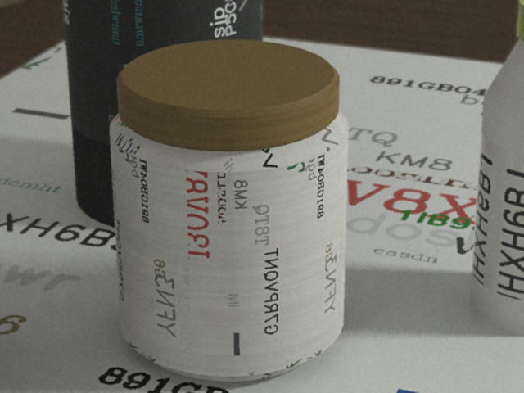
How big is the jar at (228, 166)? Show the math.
Actual span ≈ 12.7 cm
Opposite edges: (228, 39), (228, 381)
Span in pixels = 381 - 39 = 342 px
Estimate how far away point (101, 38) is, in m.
0.56
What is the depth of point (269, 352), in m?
0.47
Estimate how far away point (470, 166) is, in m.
0.66
